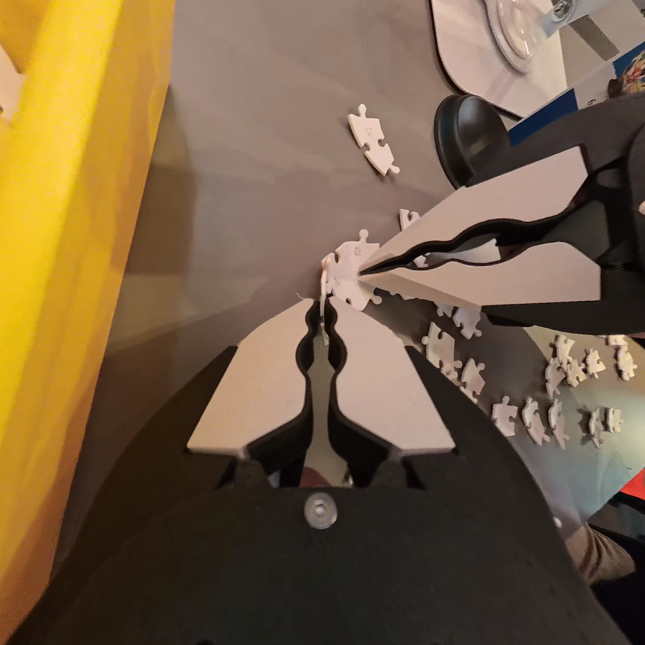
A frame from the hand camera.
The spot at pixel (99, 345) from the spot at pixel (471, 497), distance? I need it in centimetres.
11.7
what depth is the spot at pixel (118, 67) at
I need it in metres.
0.053
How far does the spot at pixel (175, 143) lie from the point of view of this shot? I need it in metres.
0.122
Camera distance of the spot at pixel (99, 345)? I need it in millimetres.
93
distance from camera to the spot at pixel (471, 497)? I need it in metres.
0.054
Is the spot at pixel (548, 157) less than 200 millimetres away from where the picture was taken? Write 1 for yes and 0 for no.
1
